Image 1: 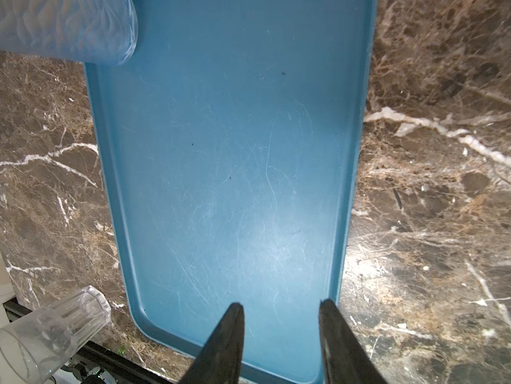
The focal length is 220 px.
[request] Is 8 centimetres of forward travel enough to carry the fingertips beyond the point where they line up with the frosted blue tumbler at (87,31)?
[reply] nope
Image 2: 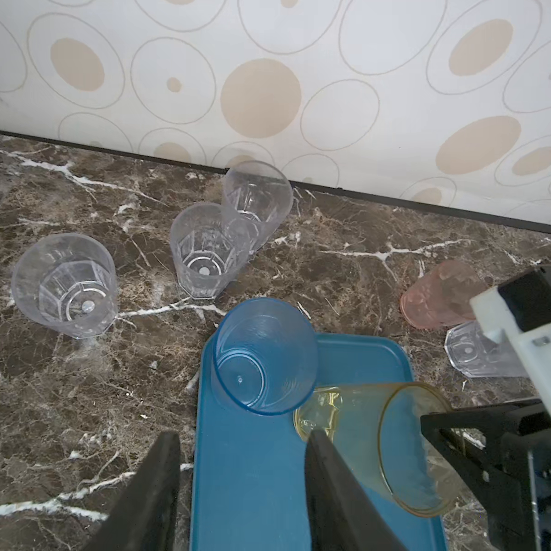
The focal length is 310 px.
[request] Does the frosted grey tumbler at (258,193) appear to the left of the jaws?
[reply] nope
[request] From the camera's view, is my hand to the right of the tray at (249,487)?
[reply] nope
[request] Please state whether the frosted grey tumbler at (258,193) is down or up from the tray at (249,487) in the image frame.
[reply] up
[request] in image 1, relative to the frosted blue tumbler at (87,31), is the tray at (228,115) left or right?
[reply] right
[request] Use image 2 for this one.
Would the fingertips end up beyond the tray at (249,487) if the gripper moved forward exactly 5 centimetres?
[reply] nope
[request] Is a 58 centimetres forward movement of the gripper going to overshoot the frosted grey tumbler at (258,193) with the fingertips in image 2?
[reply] yep
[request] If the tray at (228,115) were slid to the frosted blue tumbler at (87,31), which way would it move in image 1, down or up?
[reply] up
